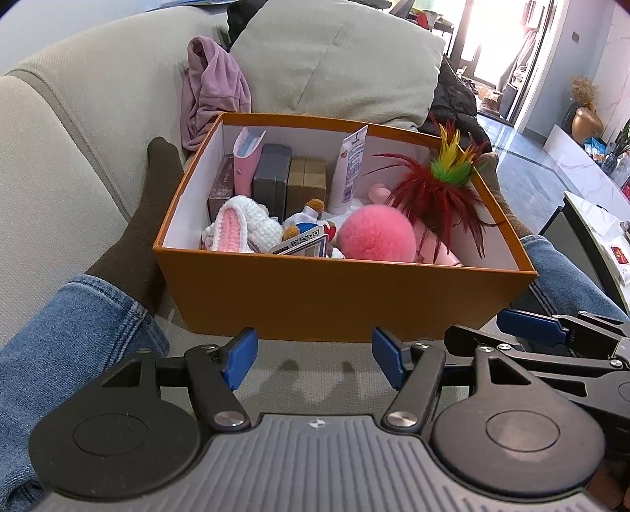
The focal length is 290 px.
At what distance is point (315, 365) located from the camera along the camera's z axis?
240mm

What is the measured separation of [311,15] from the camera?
0.437 metres

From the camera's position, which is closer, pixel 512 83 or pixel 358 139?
pixel 358 139

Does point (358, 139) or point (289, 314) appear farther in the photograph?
point (358, 139)

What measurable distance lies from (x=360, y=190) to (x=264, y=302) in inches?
9.15

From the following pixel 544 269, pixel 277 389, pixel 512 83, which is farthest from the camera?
pixel 512 83

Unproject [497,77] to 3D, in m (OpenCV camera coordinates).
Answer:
(2.026, -2.102, 2.357)

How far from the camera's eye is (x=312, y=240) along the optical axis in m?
0.198

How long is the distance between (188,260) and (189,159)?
357mm

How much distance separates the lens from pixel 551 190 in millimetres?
1450

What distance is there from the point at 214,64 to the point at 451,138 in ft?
1.248

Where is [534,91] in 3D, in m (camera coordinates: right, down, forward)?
(1.828, -1.451, 1.634)

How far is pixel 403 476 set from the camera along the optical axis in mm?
44

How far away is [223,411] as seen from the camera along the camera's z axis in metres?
0.062

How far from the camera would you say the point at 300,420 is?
0.200 feet

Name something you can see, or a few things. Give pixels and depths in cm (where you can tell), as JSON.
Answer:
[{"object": "purple cloth", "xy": [213, 87], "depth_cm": 38.7}, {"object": "white table", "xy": [591, 221]}, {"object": "card", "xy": [303, 246], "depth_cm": 19.9}, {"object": "white cream tube", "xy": [351, 169], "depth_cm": 31.8}, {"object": "pink pompom", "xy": [376, 234], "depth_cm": 26.4}, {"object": "orange box", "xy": [347, 299], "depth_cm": 20.2}]

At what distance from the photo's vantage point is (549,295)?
27.4 cm

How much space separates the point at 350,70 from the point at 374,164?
0.243 m
